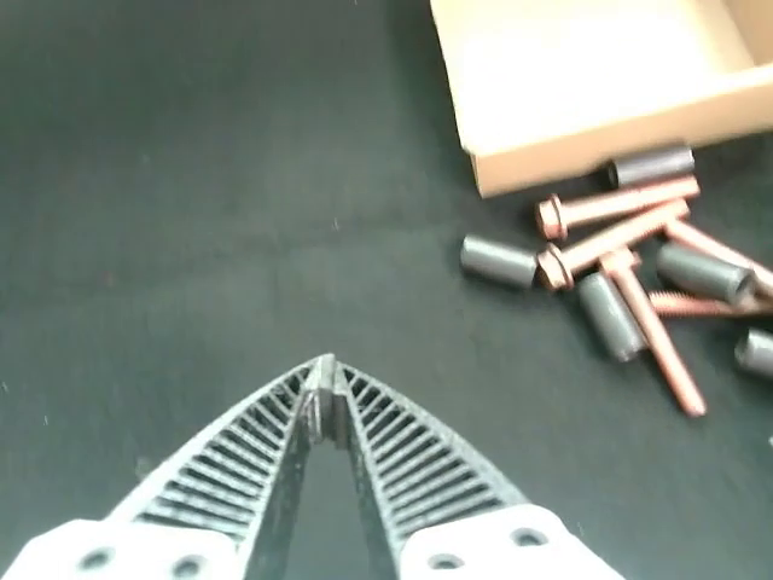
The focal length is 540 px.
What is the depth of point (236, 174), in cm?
30.9
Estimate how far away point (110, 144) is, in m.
0.34
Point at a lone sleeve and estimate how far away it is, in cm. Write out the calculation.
Position in the image: (498, 261)
Opposite edges: (461, 251), (535, 272)
Size in the image = sqrt((535 - 461)^2 + (272 - 251)^2) = 77 px
Physical size: about 3.5 cm
Distance = focal length * physical size / size in the image = 540 * 3.5 / 77 = 24.5 cm
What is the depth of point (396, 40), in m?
0.32
